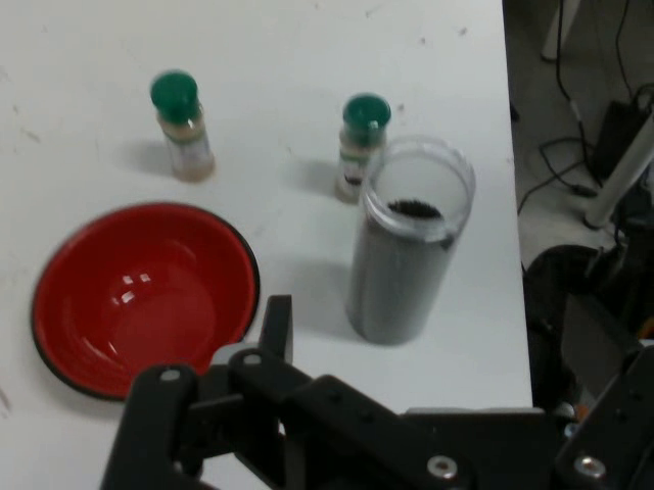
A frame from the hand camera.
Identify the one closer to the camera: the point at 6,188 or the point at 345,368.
The point at 345,368
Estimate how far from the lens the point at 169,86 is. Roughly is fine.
0.48 m
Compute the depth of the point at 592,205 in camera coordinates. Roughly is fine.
1.15 m
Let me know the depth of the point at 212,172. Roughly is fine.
0.56 m
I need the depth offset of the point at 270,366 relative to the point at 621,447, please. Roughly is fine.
0.04 m
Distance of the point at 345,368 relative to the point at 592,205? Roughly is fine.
0.85 m
